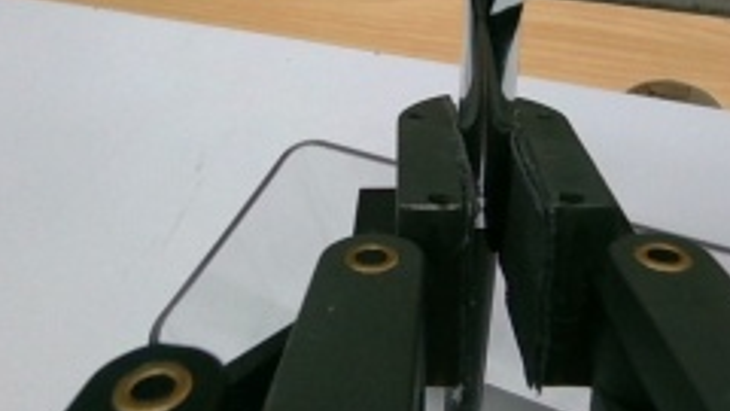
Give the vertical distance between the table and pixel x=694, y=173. 0.000 m.
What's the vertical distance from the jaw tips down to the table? 0.131 m.
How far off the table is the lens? 0.213 m.
